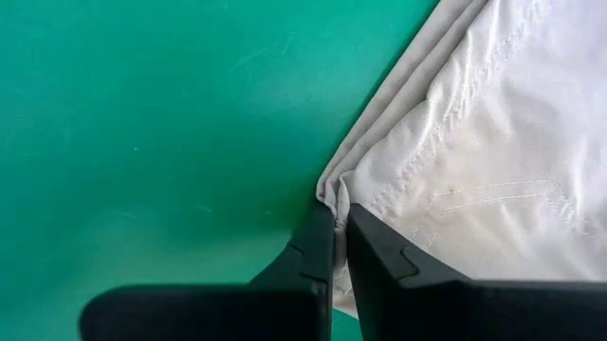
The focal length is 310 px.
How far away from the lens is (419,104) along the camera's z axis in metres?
0.11

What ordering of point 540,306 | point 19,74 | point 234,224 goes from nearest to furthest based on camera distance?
point 540,306, point 19,74, point 234,224

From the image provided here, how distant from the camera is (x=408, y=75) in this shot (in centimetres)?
11.1

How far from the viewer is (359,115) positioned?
4.29 inches

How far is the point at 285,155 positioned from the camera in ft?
0.34

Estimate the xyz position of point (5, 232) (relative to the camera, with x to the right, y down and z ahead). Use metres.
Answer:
(-0.079, 0.016, 0.080)

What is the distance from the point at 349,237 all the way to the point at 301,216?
1.00 inches

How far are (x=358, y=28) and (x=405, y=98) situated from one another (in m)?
0.03

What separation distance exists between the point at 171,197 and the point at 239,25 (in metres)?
0.06

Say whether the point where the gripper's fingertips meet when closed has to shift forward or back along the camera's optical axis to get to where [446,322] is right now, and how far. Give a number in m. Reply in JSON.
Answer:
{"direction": "back", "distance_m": 0.067}

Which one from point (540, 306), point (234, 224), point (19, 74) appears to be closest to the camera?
point (540, 306)

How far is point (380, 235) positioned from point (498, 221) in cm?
9.4

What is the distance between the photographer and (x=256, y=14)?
88 millimetres

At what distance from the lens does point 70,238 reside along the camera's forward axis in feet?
0.28

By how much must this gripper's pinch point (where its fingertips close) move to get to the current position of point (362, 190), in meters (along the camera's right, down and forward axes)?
(0.010, -0.012, 0.001)

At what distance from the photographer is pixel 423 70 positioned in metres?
0.11

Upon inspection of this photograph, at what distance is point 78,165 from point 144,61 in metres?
0.03

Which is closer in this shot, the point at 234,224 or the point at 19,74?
the point at 19,74

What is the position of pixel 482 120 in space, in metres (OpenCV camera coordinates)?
(0.072, -0.021, 0.123)

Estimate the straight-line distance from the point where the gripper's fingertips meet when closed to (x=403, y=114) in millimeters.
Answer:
47

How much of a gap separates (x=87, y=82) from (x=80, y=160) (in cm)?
2.1

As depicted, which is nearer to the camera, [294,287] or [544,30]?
[294,287]

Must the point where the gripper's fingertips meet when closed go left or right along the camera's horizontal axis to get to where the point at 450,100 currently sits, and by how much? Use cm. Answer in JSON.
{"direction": "right", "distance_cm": 4.4}

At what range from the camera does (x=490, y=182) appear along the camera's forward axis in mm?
135

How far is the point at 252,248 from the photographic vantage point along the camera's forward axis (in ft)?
0.35

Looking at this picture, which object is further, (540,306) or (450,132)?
(450,132)

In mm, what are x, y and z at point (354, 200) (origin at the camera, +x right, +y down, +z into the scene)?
(18, 10, 110)
